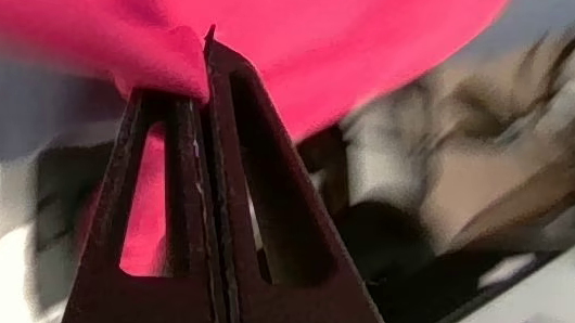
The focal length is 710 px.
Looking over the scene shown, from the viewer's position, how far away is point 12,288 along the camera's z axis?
0.503 metres

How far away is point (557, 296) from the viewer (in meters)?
0.385

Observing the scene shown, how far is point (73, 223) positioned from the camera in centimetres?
54.3

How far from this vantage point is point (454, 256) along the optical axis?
417mm

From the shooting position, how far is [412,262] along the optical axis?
42.1 cm
